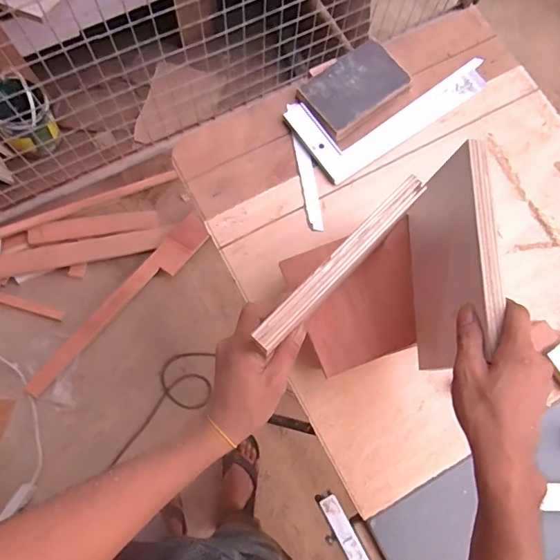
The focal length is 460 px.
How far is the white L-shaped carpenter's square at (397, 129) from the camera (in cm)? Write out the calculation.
Endpoints: (292, 131), (486, 82)
Actual size ≈ 31.0 cm
Apparent size = sqrt((486 - 292)^2 + (131 - 82)^2) = 200 px
Depth = focal length * actual size / apparent size = 460 * 31.0 / 200 = 71.3 cm
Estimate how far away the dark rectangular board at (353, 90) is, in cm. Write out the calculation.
Endpoints: (314, 117), (392, 57)
Actual size ≈ 15.2 cm
Apparent size = sqrt((392 - 314)^2 + (117 - 57)^2) = 98 px
Depth = focal length * actual size / apparent size = 460 * 15.2 / 98 = 71.3 cm
